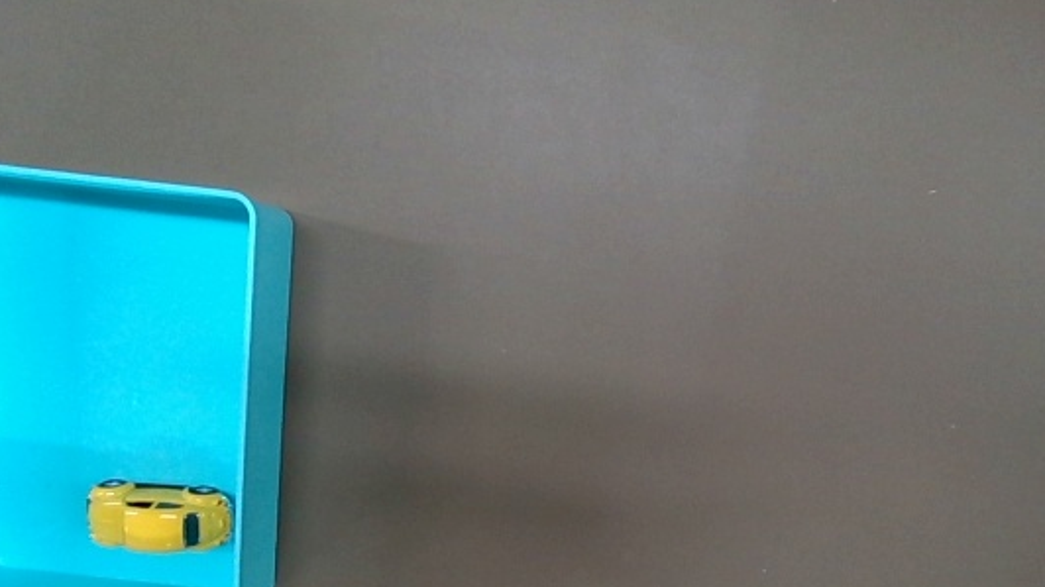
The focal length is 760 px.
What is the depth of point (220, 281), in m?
0.546
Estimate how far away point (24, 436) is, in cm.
56.6
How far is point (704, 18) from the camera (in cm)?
51.8
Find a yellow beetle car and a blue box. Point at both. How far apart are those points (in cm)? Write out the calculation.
Yellow beetle car: at (144, 517), depth ≈ 54.1 cm
Blue box: at (91, 320), depth ≈ 55.0 cm
Difference across the image ≈ 14.8 cm
Depth difference = 55.0 - 54.1 = 0.9 cm
Total distance = √(difference across the image² + depth difference²) = √(14.8² + 0.9²) = 14.8 cm
